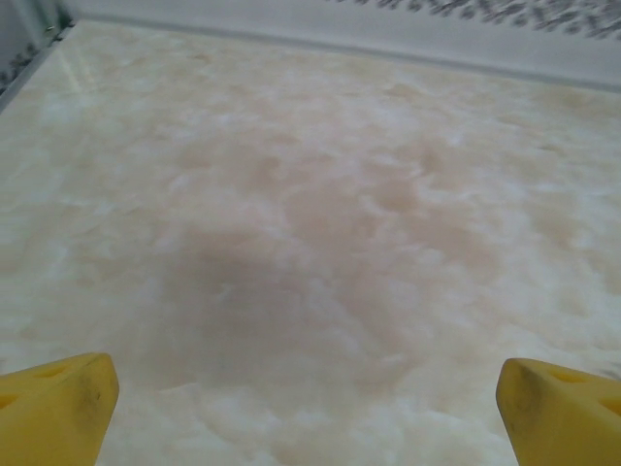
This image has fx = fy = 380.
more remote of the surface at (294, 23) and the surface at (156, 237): surface at (294, 23)
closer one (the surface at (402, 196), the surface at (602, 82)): surface at (402, 196)
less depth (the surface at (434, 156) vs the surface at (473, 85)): surface at (434, 156)
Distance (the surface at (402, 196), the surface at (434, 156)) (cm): 6.2
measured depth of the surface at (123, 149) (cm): 32.2
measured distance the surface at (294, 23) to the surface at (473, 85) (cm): 21.8
